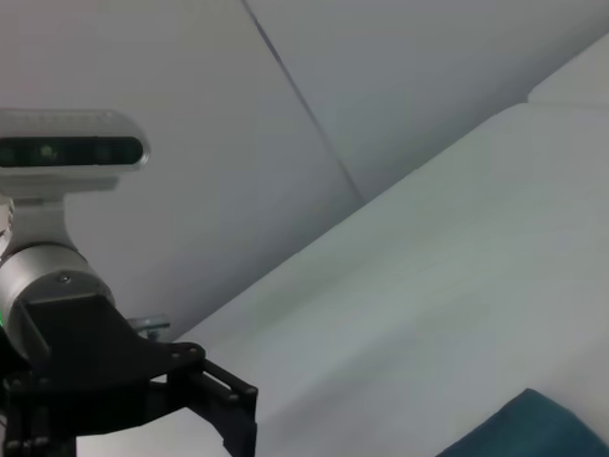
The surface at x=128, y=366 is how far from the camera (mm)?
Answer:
It's about 362 millimetres away.
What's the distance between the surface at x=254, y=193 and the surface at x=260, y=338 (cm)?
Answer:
I'd say 22.4 centimetres.
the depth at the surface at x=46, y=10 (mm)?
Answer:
It's roughly 761 millimetres from the lens.
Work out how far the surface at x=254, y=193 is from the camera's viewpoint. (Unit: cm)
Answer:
Approximately 88.3 centimetres.
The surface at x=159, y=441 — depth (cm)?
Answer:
Its depth is about 65.5 centimetres.
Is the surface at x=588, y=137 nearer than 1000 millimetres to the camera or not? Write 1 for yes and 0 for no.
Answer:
1
